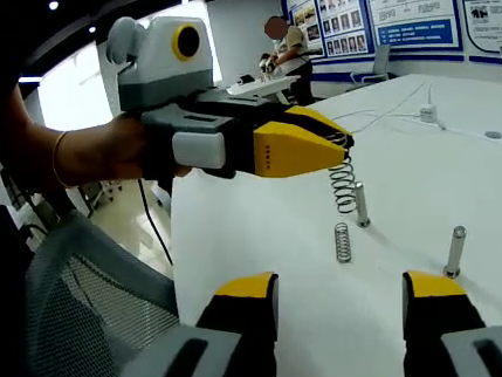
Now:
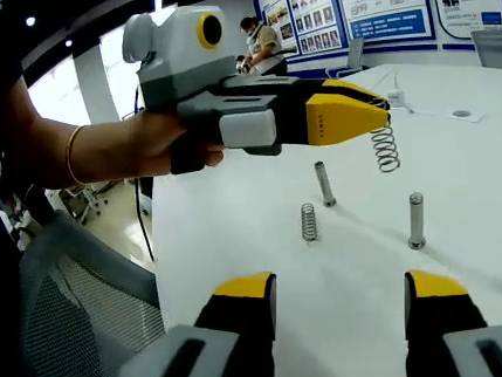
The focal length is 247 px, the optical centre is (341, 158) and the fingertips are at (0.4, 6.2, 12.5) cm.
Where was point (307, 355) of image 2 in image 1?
[321, 372]
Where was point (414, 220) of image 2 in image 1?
[454, 252]
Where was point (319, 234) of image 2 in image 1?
[352, 256]
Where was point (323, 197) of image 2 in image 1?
[357, 216]
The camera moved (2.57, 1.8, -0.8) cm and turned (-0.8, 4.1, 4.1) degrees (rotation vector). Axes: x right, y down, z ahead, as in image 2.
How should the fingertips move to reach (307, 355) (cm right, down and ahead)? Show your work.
In image 1: (321, 372)
Lens distortion: too large to triangulate
Depth by eye ≈ 14.0 cm
Right of the camera ≈ -2.6 cm
Down from the camera ≈ 14.7 cm
From the fingertips = (right, down, depth) − fingertips = (-2.6, 14.7, 14.0) − (0.4, 6.2, 12.5) = (-3.0, 8.5, 1.5) cm
Between the fingers? no
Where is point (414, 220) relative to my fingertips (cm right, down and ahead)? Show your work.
In image 1: (454, 252)
Lens distortion: too large to triangulate
Depth by eye ≈ 20.0 cm
Right of the camera ≈ 6.3 cm
Down from the camera ≈ 5.3 cm
From the fingertips = (right, down, depth) − fingertips = (6.3, 5.3, 20.0) − (0.4, 6.2, 12.5) = (5.9, -0.9, 7.5) cm
Between the fingers? no
